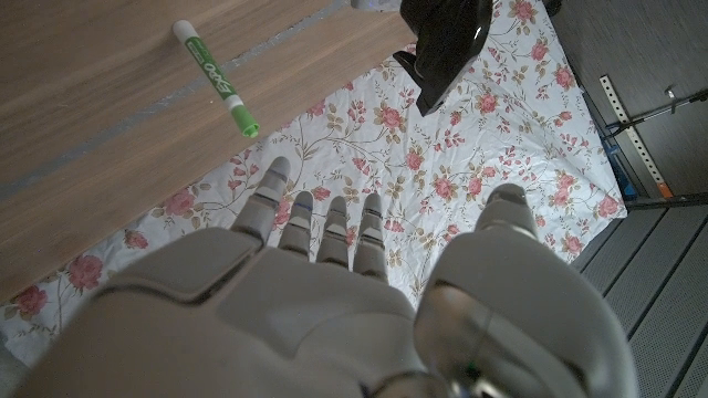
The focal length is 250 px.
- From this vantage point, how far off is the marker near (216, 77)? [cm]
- I'd estimate 24.0 cm.
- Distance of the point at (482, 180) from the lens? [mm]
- 748 mm.
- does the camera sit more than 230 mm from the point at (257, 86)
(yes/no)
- Yes
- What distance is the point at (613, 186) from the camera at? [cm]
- 86.5 cm from the camera.
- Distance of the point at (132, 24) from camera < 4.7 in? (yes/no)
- No
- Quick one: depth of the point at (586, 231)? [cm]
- The depth is 84.5 cm.
